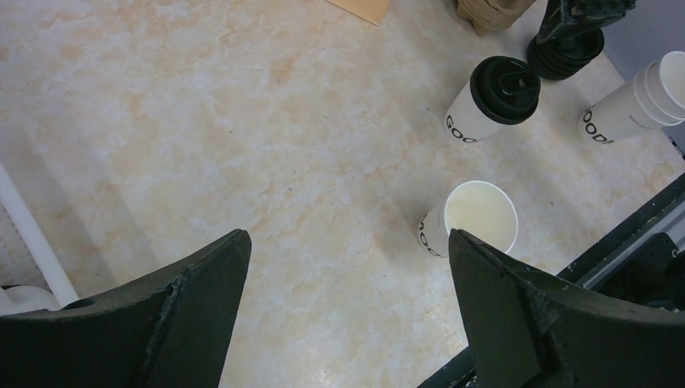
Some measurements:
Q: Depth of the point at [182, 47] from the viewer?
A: Looks like 0.476 m.
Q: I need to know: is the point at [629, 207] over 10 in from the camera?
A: Yes
